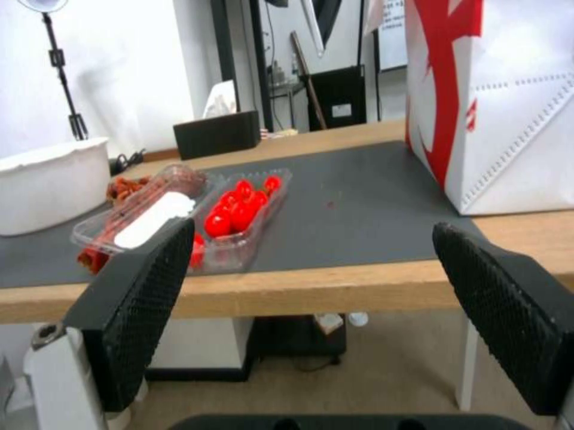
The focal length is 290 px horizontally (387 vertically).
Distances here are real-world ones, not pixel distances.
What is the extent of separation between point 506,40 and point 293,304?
0.25m

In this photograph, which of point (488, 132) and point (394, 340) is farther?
point (394, 340)

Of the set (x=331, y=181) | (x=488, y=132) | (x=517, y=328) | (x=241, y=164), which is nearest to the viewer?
(x=517, y=328)

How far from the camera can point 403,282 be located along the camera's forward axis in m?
0.23

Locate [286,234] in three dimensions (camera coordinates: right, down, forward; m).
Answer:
(-0.003, 0.017, 0.340)

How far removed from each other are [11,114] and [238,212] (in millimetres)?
1181

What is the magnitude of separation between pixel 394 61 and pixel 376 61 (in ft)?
0.49

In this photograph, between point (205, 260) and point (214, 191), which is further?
point (214, 191)

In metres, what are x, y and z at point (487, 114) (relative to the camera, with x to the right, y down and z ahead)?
(0.182, -0.070, 0.265)

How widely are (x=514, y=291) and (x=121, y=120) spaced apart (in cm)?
110.2

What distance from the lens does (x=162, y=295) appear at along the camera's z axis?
0.10m

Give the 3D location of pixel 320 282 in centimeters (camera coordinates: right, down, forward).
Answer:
(2.7, 4.3, 25.1)

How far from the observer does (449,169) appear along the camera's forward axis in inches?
12.30

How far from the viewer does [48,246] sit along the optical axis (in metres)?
0.45

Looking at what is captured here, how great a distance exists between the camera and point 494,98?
0.856ft

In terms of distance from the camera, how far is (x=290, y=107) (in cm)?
190.7

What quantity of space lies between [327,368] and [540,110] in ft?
3.57

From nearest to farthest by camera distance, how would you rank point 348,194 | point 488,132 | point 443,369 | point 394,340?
point 488,132 < point 348,194 < point 443,369 < point 394,340

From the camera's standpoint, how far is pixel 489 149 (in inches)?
10.71

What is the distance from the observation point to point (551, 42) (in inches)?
9.58

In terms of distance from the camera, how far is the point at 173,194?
1.421 ft

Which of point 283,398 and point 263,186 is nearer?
point 263,186

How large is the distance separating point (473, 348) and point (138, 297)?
1074 mm
